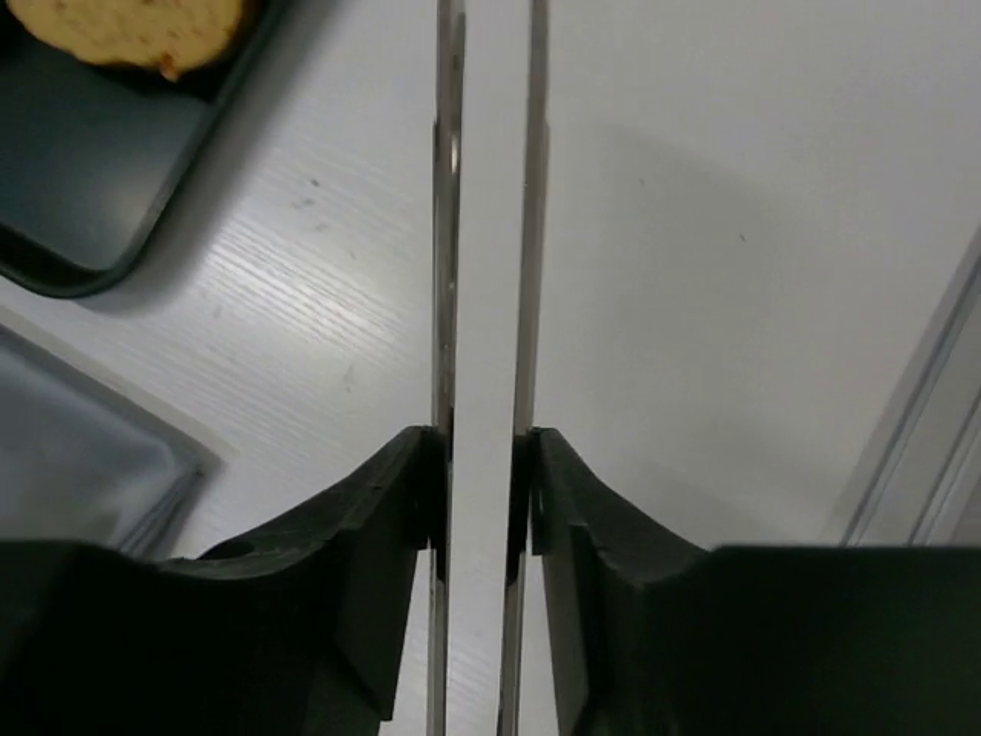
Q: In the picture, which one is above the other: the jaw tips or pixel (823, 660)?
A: the jaw tips
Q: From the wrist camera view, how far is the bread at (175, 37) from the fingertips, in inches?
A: about 9.7 inches
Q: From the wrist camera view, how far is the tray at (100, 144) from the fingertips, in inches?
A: about 10.5 inches
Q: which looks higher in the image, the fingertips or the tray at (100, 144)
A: the tray at (100, 144)
